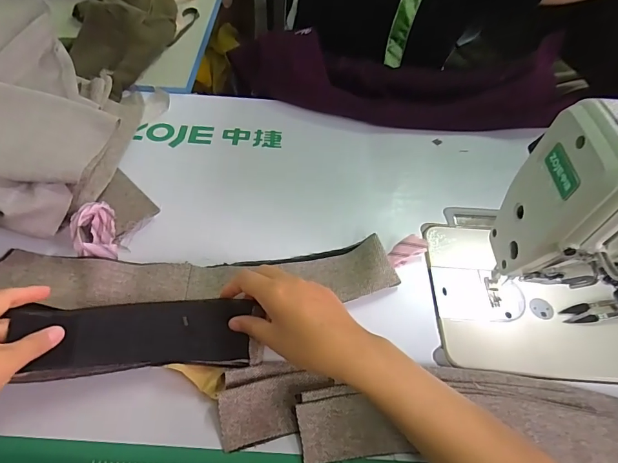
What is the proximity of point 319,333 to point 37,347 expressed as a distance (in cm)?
23.3

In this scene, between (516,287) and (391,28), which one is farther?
(391,28)

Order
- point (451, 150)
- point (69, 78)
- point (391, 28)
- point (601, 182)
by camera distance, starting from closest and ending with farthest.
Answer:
point (601, 182), point (69, 78), point (451, 150), point (391, 28)

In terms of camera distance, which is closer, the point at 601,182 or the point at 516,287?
the point at 601,182

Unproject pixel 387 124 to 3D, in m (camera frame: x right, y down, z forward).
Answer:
(0.120, -0.165, 0.618)

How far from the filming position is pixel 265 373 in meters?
0.370

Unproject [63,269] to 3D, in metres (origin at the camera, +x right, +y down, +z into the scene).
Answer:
(-0.263, 0.040, 0.409)

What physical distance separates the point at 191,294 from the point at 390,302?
21.0 cm

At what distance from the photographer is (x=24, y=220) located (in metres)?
0.392

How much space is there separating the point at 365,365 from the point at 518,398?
166mm

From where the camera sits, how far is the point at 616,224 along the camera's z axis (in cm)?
28.4

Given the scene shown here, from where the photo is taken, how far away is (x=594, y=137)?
10.92 inches

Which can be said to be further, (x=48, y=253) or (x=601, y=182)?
(x=48, y=253)

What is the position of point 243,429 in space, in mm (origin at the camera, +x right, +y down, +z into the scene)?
(-57, 173, 343)

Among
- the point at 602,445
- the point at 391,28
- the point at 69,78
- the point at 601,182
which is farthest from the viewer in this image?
the point at 391,28

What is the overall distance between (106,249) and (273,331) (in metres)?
0.213

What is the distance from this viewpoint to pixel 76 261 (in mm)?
415

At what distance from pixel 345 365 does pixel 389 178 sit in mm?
308

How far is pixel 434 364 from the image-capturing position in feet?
1.283

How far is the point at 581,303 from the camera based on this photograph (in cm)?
44.4

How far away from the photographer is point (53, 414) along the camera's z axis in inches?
12.87

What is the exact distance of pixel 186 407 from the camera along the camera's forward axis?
354mm

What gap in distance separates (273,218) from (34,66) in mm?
369
